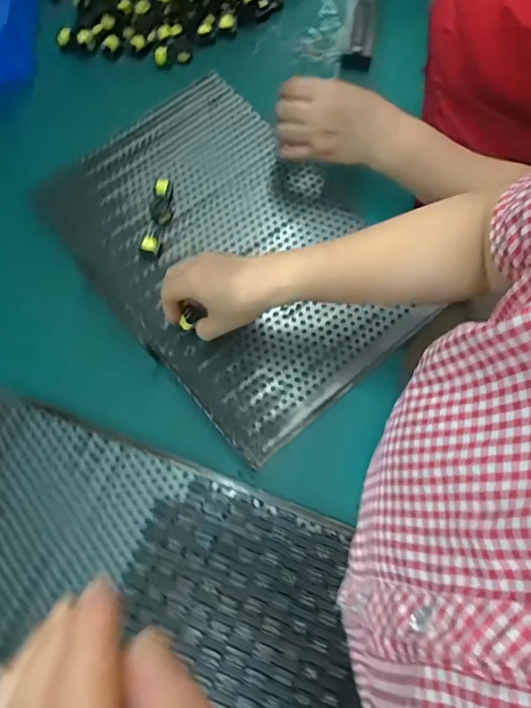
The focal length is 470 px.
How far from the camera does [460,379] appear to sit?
229mm

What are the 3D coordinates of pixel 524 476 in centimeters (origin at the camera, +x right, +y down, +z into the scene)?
(9.9, 4.7, 18.0)

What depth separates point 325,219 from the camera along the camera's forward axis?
53.8 cm

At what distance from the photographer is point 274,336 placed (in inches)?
19.57

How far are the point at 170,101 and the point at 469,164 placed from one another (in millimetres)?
367

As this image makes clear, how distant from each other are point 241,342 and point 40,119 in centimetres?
42.9

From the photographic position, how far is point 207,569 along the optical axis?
41.7 centimetres

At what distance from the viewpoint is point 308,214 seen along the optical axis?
21.22 inches

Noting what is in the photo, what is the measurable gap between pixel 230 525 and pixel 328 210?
1.168 ft

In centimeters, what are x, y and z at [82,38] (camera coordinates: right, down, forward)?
(-23.1, -39.8, 59.3)

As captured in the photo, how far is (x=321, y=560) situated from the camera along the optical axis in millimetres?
419

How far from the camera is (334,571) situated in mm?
416

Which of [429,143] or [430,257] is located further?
[429,143]

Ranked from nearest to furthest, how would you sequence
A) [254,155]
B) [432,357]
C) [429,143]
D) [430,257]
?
[432,357]
[430,257]
[429,143]
[254,155]

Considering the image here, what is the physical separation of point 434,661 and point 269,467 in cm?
27.5

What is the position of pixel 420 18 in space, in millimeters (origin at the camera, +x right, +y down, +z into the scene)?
(202, -436, 610)

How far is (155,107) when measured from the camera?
0.58 metres

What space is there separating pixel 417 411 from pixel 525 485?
0.07 metres

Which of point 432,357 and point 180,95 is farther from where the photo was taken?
point 180,95

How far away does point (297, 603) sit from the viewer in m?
0.41

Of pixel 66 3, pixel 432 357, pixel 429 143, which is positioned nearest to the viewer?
pixel 432 357

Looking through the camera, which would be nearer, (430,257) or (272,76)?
(430,257)

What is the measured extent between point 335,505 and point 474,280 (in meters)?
0.23
